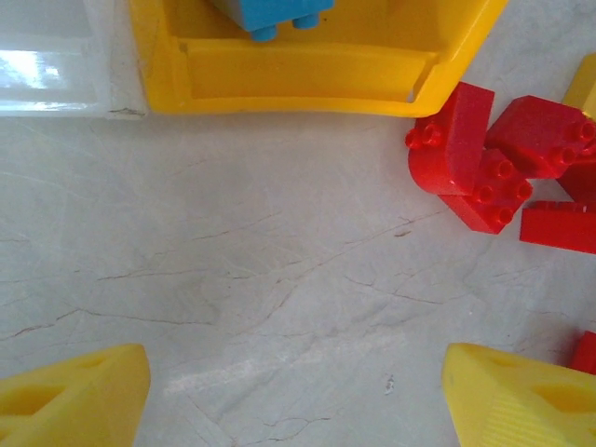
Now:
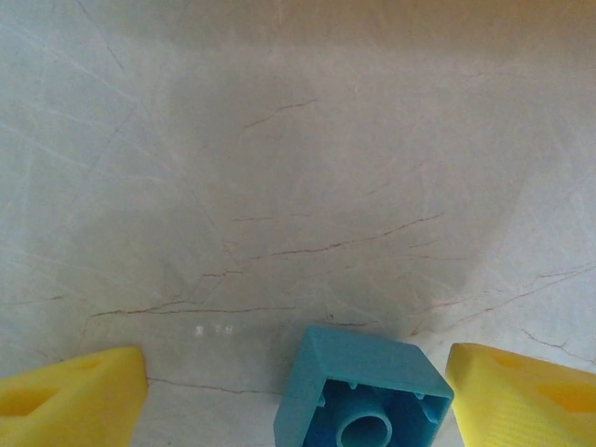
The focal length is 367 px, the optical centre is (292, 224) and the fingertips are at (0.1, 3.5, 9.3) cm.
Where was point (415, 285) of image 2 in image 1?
[274, 252]
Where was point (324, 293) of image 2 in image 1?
[223, 260]
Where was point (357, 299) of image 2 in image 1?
[242, 262]
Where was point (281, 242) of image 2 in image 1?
[196, 233]
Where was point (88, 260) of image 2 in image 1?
[93, 249]
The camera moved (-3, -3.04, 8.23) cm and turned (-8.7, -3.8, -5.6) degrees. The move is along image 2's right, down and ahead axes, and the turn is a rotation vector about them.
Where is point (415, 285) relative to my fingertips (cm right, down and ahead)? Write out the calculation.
Same point in image 1: (274, 252)
Lens distortion: small
Corrected for the turn = (274, 252) rotated by (8.7, 3.8, 5.6) degrees = (298, 196)
Parallax in x = 298 - 415 = -117 px
Pixels from centre = 298 - 292 = 6 px
Depth = (focal length * move right - pixels from centre * move ahead) / parallax = (367 * (-3) - 6 * 8.23) / (-117) = (-1101 - 49.38) / (-117) = -1150.38 / (-117) = 9.8 cm
Right of the camera = (x - centre x) * depth / focal length = (415 - 292) * 9.8 / 367 = 3.3 cm
Down from the camera = (y - centre y) * depth / focal length = (285 - 224) * 9.8 / 367 = 1.6 cm
From the fingertips = (right, down, depth) - fingertips = (3.3, 1.6, 9.8) - (0.1, 3.5, 9.3) = (3.2, -1.9, 0.5) cm
Between the fingers? maybe
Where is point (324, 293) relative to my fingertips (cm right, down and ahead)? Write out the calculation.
Same point in image 1: (223, 260)
Lens distortion: small
Corrected for the turn = (223, 260) rotated by (8.7, 3.8, 5.6) degrees = (248, 198)
Parallax in y = 198 - 293 = -95 px
Pixels from centre = 198 - 224 = -26 px
Depth = (focal length * move down - pixels from centre * move ahead) / parallax = (367 * (-3.04) - (-26) * 8.23) / (-95) = (-1115.68 - (-213.98)) / (-95) = -901.7 / (-95) = 9.5 cm
Right of the camera = (x - centre x) * depth / focal length = (324 - 292) * 9.5 / 367 = 0.8 cm
Down from the camera = (y - centre y) * depth / focal length = (293 - 224) * 9.5 / 367 = 1.8 cm
From the fingertips = (right, down, depth) - fingertips = (0.8, 1.8, 9.5) - (0.1, 3.5, 9.3) = (0.7, -1.7, 0.2) cm
Between the fingers? maybe
